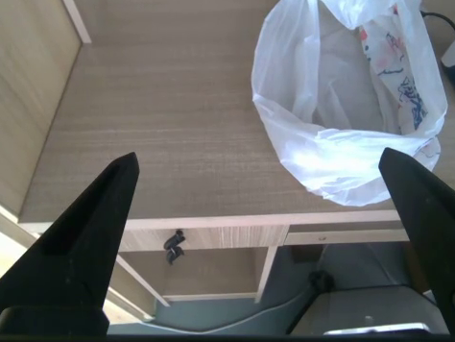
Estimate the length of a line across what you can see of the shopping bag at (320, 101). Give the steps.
Actual size ≈ 20.7 cm
Opposite edges: (252, 101), (446, 101)
Size in pixels = 446 - 252 = 194 px
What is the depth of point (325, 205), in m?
0.355
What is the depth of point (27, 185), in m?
0.369
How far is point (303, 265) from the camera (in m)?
1.007
